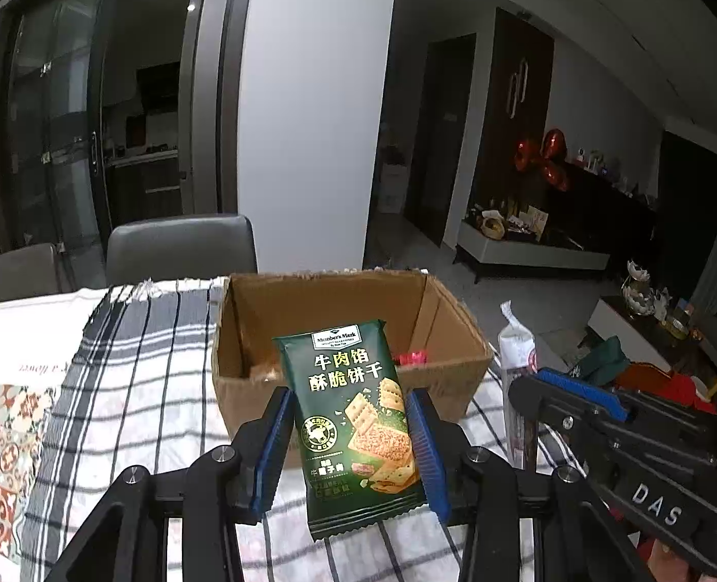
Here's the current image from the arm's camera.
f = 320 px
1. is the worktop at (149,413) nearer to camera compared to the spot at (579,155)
Yes.
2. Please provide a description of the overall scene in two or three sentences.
The photograph shows a domestic interior in which a dark green snack packet with Chinese lettering is held between two black and blue gripper fingers, in front of a cardboard box on a table covered with a checked cloth. Dark grey chairs stand behind the table, and a kitchen area is visible through a doorway on the left. On the right, another black gripper arm marked "DAS" extends into view, with red balloons and a low cabinet in the background.
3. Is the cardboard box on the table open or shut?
The cardboard box is open.
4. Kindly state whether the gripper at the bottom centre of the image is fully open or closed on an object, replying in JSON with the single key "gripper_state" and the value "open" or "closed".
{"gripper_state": "closed"}
